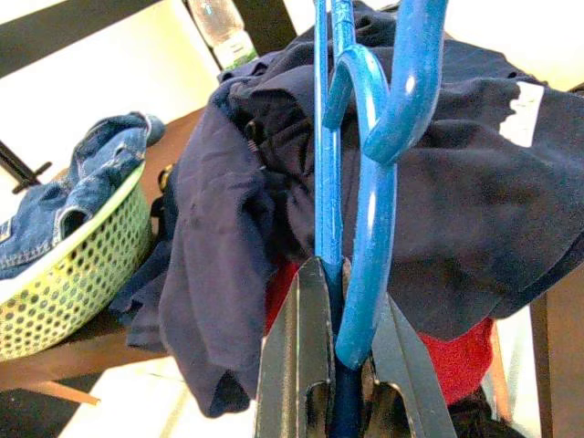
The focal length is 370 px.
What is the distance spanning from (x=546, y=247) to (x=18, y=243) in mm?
467

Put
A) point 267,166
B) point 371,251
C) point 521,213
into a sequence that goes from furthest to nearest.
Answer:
point 267,166
point 521,213
point 371,251

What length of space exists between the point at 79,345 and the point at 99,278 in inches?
2.53

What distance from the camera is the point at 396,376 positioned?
6.5 cm

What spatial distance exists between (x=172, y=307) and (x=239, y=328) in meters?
0.086

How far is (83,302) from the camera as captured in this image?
0.344 meters

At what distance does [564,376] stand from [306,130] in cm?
32.8

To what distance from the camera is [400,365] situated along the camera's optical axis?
6.8cm

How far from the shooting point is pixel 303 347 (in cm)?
7.0

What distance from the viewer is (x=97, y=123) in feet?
1.456

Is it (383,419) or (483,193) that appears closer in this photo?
(383,419)

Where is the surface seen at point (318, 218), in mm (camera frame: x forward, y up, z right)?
(107, -1, 9)

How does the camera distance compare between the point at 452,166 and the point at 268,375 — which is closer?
the point at 268,375

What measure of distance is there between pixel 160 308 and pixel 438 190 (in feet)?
0.767

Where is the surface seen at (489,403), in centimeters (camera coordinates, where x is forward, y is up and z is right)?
(75.1, -39.3, 42.0)

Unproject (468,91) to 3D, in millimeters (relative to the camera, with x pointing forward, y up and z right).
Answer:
(249, 84, 124)

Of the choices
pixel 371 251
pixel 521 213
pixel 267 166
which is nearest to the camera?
pixel 371 251

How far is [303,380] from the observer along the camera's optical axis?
64 mm

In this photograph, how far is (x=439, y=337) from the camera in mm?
225

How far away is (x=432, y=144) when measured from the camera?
23.0 cm

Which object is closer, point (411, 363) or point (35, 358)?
point (411, 363)

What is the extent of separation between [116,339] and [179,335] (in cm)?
8.7

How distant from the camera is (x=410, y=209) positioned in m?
0.211
